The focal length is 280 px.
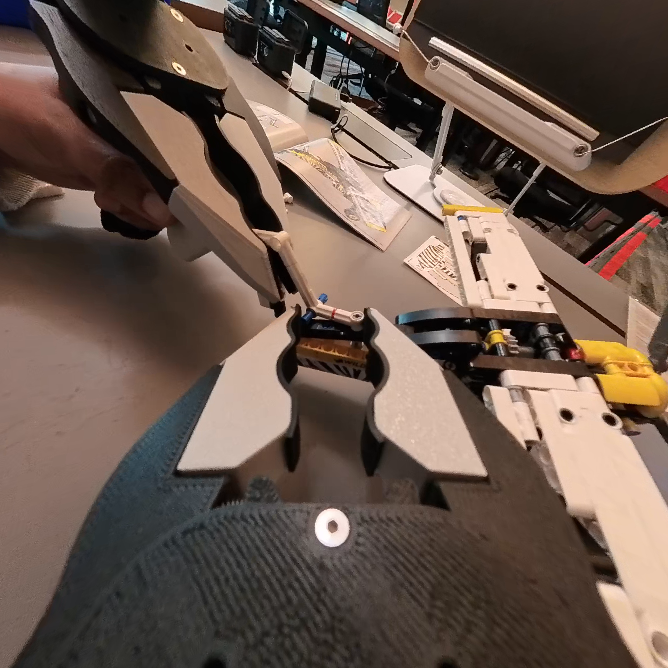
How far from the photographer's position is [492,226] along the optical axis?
0.206 m

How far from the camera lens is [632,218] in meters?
1.326

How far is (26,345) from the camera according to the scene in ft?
0.488

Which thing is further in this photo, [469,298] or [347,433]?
[347,433]

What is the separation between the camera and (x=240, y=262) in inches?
5.17

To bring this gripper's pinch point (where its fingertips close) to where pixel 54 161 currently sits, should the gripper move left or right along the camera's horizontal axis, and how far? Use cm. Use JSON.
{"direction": "left", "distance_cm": 14.6}

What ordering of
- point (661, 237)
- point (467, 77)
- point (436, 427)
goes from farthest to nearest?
point (661, 237) → point (467, 77) → point (436, 427)

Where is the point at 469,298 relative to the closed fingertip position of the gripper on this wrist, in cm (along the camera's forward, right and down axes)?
(0.4, 7.6, -0.5)

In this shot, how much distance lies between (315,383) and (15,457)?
14.5cm

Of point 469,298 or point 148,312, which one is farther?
point 148,312

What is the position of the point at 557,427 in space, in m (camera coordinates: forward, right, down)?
(0.108, 0.086, 0.036)

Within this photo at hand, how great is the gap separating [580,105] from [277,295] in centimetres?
37.6

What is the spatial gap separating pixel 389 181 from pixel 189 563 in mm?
492

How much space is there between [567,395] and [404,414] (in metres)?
0.088

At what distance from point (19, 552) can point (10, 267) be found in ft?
0.519

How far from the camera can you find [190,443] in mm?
68

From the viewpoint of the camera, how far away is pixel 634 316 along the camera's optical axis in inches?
17.19

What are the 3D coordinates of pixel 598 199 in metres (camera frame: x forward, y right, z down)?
(1.308, 1.237, -0.629)

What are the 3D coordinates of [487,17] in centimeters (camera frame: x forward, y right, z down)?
(30.2, 16.5, -34.0)

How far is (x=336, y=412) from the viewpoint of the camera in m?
0.184

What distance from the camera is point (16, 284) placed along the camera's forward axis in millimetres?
165

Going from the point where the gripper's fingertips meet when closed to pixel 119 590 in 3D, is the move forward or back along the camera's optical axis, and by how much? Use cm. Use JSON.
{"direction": "back", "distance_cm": 11.0}

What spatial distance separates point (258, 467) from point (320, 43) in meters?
2.686

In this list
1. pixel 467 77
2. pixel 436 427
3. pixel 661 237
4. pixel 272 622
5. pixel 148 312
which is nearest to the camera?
pixel 272 622

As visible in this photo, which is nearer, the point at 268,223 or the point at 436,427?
the point at 436,427

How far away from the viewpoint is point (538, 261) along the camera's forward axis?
1.475ft

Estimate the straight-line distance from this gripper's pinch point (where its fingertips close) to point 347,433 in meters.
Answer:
0.082
